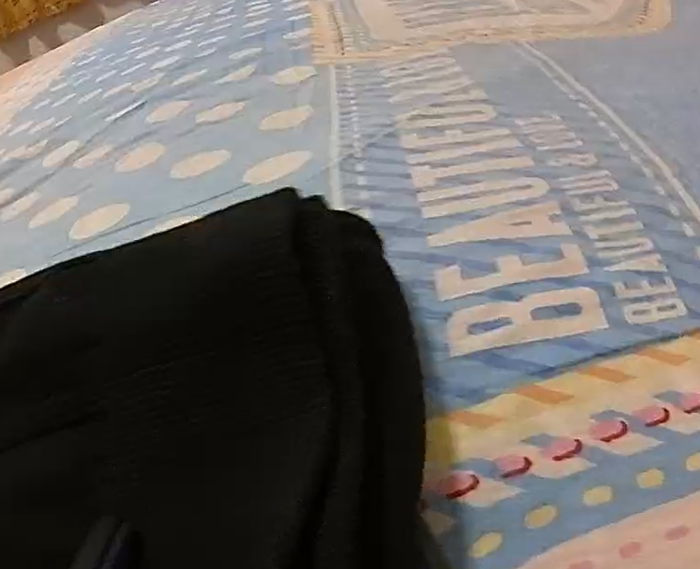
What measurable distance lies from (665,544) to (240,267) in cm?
11.6

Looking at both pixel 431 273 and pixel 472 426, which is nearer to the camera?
pixel 472 426

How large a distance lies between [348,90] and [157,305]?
0.24m

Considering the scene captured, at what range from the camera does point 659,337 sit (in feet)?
0.48

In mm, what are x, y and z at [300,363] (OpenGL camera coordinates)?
(-10, -16, -117)

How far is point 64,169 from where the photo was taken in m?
0.35

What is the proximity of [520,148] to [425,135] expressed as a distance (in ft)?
0.15

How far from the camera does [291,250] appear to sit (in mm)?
128

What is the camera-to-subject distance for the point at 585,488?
0.401ft

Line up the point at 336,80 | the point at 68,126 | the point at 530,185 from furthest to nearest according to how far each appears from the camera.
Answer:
the point at 68,126, the point at 336,80, the point at 530,185

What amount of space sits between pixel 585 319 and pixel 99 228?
0.713ft

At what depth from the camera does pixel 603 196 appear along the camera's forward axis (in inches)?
7.65

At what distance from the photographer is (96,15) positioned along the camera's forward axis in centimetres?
204.5

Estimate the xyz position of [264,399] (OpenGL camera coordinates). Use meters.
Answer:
(-0.017, -0.023, -0.114)

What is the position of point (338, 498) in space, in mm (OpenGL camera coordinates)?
(-1, -38, -98)

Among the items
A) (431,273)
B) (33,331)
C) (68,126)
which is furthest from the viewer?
(68,126)

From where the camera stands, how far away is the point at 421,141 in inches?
9.88

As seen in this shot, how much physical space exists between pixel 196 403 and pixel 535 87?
25.1cm

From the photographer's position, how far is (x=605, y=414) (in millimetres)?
134

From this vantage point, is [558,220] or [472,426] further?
[558,220]

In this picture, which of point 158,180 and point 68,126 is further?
point 68,126

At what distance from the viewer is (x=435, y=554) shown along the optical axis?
0.312 feet

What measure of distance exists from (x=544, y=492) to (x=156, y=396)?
92 mm
